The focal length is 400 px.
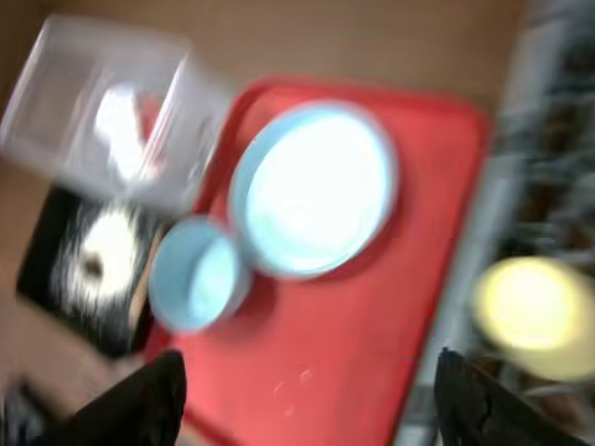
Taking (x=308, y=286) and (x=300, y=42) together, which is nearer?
(x=308, y=286)

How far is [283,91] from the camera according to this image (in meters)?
0.48

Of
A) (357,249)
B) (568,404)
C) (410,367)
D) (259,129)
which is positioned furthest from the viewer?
(259,129)

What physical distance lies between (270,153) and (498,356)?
1.021ft

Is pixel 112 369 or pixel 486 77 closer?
pixel 486 77

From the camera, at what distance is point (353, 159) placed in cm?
41.9

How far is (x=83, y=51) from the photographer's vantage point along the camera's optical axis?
61.2cm

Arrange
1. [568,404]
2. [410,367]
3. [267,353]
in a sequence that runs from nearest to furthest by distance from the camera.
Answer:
1. [568,404]
2. [410,367]
3. [267,353]

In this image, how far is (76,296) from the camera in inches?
23.05

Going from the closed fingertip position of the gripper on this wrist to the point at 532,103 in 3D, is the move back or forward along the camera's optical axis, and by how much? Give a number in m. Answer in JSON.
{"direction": "forward", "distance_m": 0.180}

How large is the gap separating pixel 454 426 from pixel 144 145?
54.0cm

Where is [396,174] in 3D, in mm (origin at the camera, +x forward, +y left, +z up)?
(398, -99, 49)

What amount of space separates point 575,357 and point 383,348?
16.2 cm

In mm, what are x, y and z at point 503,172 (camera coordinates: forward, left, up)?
(265, -139, 34)

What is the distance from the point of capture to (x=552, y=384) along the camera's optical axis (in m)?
0.29

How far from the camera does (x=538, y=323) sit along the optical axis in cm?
22.8

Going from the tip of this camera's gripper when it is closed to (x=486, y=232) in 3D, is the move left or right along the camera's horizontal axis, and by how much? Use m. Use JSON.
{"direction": "right", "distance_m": 0.123}

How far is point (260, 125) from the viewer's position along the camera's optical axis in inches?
19.31

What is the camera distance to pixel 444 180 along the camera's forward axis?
0.37m

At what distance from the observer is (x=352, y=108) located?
0.43 m

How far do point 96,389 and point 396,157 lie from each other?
484 mm

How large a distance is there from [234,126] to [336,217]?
7.30 inches

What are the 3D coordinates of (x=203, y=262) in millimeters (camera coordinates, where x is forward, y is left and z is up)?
(486, 111, -47)

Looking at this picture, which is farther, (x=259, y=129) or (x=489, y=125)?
(x=259, y=129)

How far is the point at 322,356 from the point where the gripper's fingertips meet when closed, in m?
0.32

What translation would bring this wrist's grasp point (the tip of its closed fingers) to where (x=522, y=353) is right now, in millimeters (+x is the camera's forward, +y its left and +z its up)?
(145, -135, -45)

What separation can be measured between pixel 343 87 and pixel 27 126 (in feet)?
1.58
